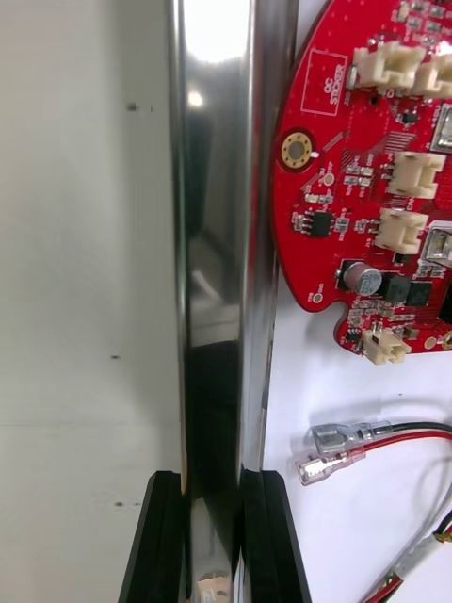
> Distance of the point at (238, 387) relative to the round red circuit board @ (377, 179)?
approx. 7 centimetres
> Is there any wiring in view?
Yes, there are wires at the lower right.
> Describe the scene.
A shiny metal bar or wall runs down the middle of the view, with black gripper fingers at the bottom. To its right, a red circuit board with cream connectors lies on a white surface, near some red and black wires. The left side is a mostly bare, pale surface with a few dark specks.
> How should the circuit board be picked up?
Gently by its edges, avoiding the components.
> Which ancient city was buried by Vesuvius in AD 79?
Pompeii was buried by the eruption of Mount Vesuvius in AD 79.
